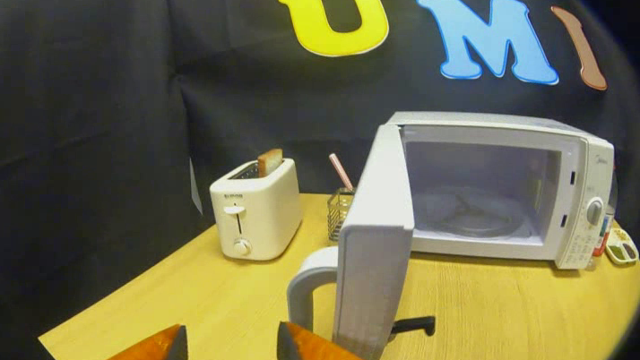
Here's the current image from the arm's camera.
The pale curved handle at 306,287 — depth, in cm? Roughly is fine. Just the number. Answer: 15
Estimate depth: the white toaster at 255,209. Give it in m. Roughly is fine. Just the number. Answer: 0.48
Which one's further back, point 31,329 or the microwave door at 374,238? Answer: point 31,329
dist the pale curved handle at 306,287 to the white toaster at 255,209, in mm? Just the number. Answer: 338
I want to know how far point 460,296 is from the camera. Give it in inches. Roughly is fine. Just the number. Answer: 14
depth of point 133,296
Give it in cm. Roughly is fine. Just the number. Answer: 37
